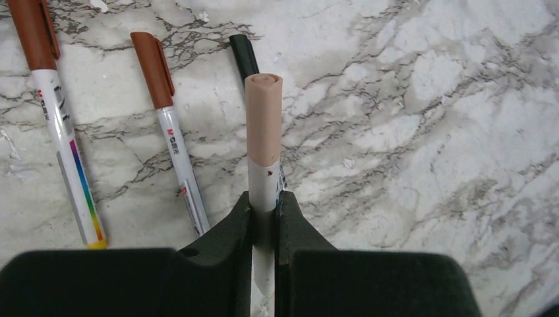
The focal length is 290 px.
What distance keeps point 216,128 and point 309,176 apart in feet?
0.257

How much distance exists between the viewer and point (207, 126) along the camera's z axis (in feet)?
0.601

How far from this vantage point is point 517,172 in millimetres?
334

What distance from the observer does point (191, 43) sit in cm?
17.4

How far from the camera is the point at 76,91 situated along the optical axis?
0.153 meters

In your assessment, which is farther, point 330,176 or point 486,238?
point 486,238

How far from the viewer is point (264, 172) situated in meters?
0.105

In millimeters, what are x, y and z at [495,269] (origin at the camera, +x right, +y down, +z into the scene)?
(254, 127, 337)

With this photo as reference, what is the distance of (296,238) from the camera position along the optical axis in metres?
0.084

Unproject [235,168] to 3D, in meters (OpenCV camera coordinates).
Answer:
(-0.031, 0.004, 0.194)

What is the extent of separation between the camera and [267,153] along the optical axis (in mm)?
101

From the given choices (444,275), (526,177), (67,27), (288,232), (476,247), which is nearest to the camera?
(444,275)

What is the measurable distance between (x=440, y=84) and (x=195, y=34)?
0.725ft

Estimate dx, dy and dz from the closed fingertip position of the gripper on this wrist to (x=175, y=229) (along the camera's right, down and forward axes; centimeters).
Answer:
(-6.1, 2.4, 3.3)

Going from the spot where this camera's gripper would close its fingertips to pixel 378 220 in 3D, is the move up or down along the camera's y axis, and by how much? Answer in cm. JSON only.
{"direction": "down", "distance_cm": 3.3}

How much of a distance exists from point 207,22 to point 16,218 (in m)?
0.151

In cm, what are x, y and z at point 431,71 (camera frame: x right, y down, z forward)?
(13.6, -8.2, 25.9)

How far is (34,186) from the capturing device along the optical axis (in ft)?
0.492

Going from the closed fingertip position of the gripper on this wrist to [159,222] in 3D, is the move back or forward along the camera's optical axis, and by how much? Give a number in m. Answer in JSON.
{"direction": "forward", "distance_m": 0.028}

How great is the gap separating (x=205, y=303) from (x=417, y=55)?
26.9 centimetres

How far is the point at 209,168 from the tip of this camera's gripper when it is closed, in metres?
0.057

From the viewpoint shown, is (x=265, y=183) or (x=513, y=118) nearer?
(x=265, y=183)

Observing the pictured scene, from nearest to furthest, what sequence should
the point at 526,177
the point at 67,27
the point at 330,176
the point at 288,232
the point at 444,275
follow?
the point at 444,275 → the point at 288,232 → the point at 67,27 → the point at 330,176 → the point at 526,177

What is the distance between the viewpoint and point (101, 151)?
0.527ft

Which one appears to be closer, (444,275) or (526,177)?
(444,275)

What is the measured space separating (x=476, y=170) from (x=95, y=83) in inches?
13.63
